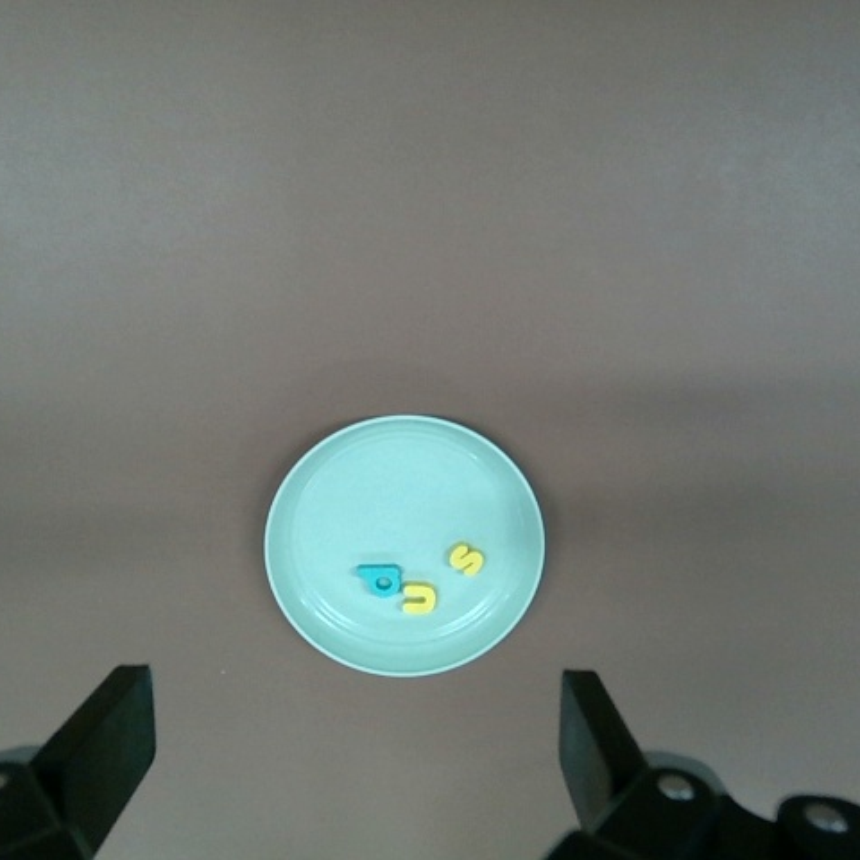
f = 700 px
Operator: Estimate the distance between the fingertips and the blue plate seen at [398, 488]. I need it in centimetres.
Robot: 33.9
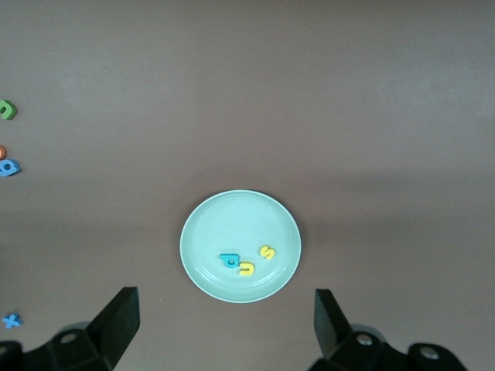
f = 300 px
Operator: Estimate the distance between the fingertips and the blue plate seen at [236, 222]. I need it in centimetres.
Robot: 33.9
